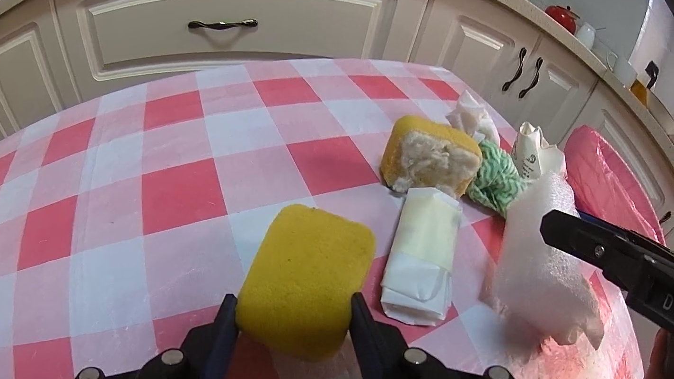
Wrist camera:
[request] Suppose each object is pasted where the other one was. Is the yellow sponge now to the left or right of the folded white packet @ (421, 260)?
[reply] right
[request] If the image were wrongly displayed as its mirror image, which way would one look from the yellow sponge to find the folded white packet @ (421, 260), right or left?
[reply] left
